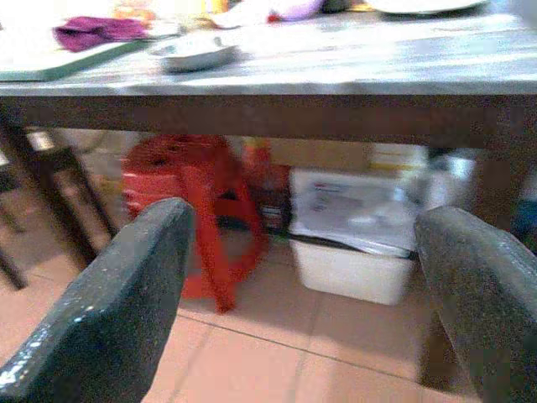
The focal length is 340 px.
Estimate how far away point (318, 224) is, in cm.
89.8
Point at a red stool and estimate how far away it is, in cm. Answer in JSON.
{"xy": [195, 168], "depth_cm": 82.8}
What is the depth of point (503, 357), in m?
0.065
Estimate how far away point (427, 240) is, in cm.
9.4
